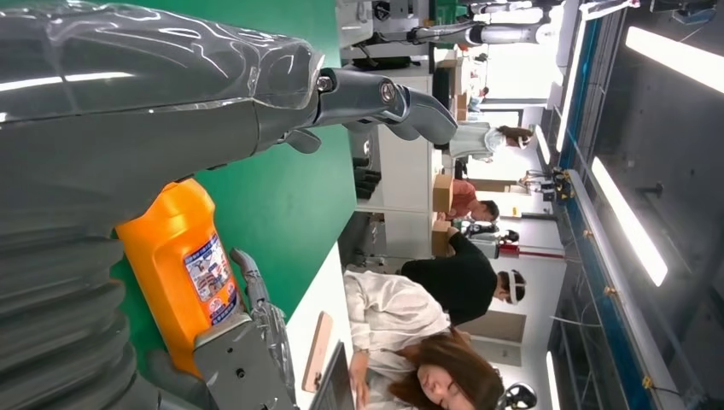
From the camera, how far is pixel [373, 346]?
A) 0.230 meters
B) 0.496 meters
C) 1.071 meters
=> C
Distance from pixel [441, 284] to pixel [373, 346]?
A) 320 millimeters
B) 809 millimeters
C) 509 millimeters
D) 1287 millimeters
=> D
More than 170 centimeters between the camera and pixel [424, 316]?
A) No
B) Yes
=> A
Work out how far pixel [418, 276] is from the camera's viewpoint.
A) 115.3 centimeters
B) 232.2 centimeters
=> B
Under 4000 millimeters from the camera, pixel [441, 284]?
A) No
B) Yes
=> B
